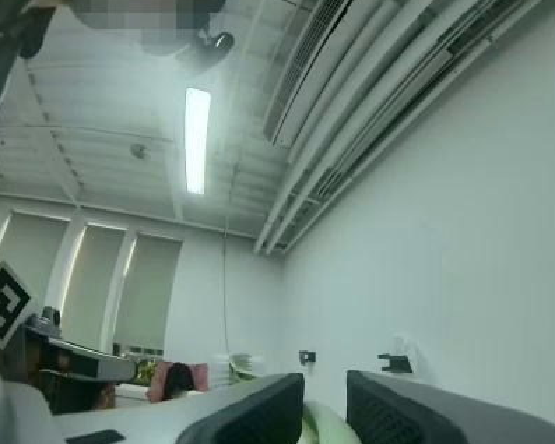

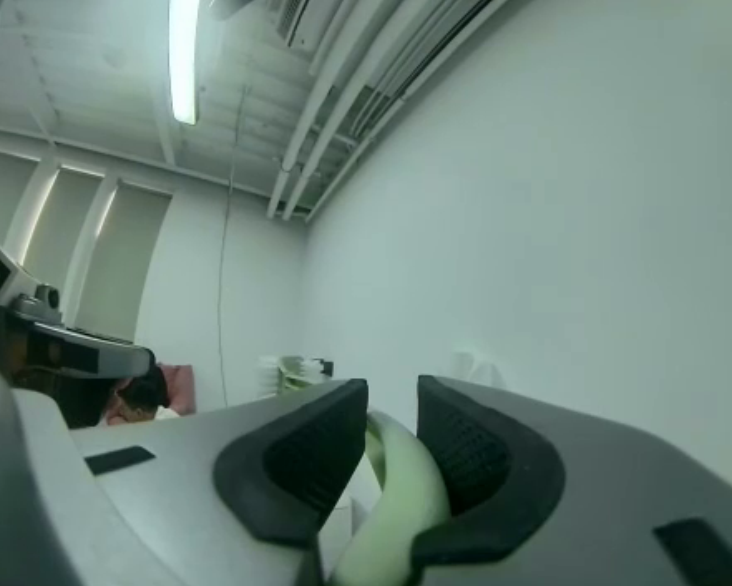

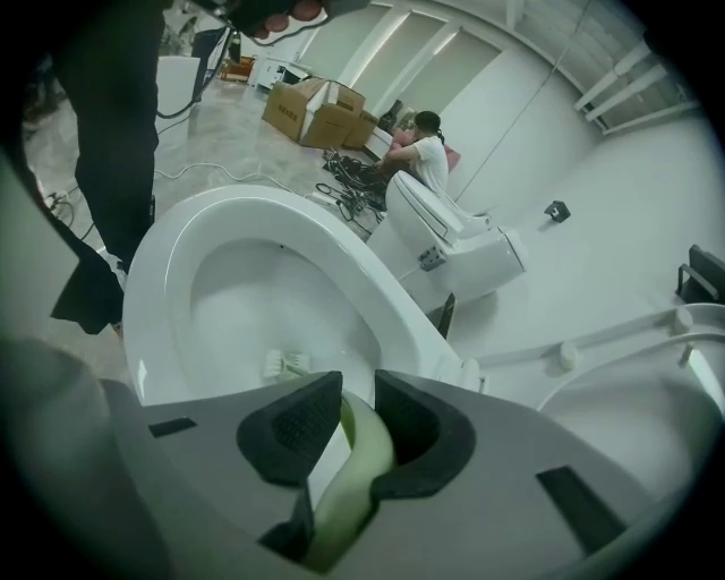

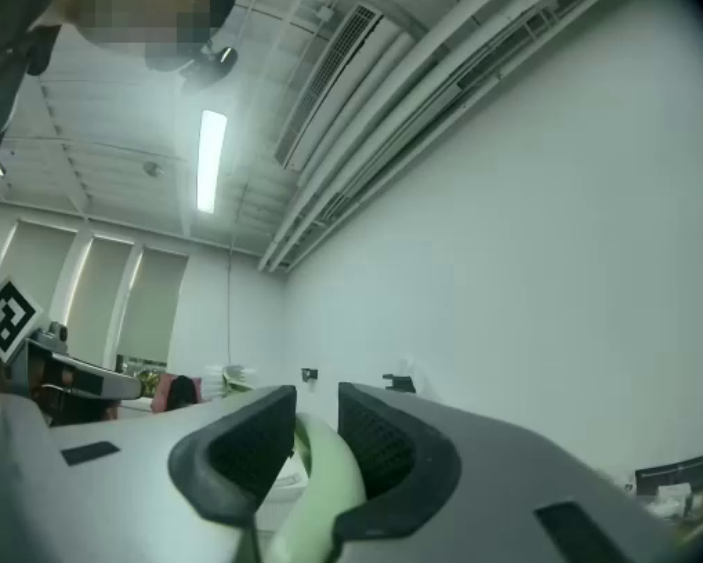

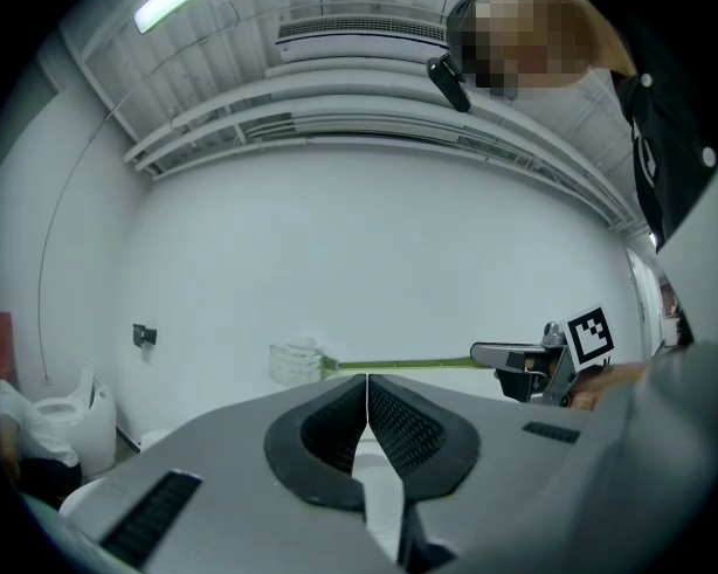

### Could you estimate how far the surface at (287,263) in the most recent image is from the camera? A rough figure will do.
851 mm

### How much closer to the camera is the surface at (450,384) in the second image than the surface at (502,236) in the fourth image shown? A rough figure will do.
765 mm

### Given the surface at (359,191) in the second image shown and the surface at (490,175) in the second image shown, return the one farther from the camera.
the surface at (359,191) in the second image shown

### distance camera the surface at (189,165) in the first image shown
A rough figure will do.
1989 mm

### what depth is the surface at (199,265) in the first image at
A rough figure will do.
3018 mm

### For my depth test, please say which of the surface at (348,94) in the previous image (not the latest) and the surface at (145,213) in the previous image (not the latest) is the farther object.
the surface at (145,213) in the previous image (not the latest)

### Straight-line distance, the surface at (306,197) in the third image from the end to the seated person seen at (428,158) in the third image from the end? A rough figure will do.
944 mm

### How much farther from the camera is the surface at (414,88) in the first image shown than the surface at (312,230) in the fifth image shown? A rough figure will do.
207 mm

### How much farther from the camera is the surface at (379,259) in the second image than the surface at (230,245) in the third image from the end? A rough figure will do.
1007 mm

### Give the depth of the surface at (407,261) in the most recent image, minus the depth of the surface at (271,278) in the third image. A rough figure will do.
532 mm

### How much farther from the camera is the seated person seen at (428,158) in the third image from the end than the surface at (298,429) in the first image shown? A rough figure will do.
974 mm

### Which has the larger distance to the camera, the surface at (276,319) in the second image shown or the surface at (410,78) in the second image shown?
the surface at (276,319) in the second image shown

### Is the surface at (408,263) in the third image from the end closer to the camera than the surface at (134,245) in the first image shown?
yes

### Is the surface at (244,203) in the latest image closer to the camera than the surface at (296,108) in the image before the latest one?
yes

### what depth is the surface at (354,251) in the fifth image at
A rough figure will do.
862 mm

